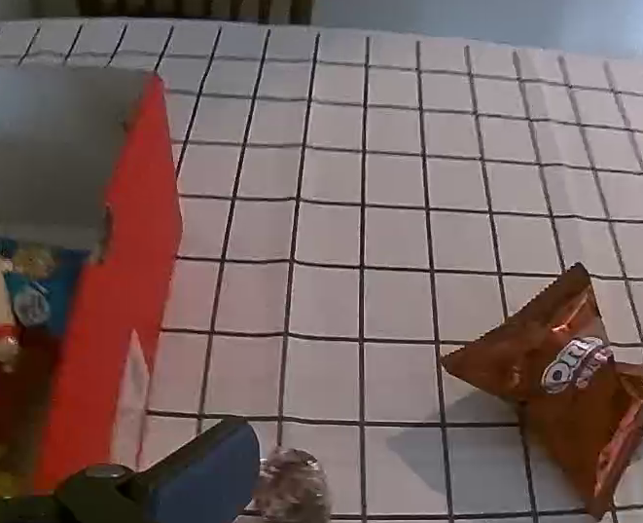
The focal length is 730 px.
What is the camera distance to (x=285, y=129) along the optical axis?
0.46 meters

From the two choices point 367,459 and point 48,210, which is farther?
point 48,210

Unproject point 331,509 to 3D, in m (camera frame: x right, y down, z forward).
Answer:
(0.001, 0.104, 0.297)

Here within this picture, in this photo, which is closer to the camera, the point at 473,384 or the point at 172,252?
the point at 473,384

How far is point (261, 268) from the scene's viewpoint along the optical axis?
38.3 cm

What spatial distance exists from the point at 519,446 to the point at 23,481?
219mm

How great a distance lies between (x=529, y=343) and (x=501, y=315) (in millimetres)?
66

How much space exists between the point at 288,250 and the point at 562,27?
99.2 cm

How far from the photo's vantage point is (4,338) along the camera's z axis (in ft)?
0.91

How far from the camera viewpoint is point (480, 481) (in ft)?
1.00

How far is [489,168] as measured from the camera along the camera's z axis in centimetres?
44.0

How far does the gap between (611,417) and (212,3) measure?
3.262 feet

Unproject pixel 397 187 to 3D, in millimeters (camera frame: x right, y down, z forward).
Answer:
(44, -43, 426)

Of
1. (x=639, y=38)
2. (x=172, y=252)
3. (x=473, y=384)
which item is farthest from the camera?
(x=639, y=38)

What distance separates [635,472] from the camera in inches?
12.07

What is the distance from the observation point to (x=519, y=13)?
1168mm

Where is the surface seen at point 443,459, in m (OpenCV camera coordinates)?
(0.052, 0.088, 0.314)

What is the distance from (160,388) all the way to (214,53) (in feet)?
0.88

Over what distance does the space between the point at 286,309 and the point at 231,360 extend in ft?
0.13

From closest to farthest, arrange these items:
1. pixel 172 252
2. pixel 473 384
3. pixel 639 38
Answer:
pixel 473 384 → pixel 172 252 → pixel 639 38

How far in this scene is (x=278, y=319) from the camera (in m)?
0.36

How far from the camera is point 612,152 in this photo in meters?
0.46
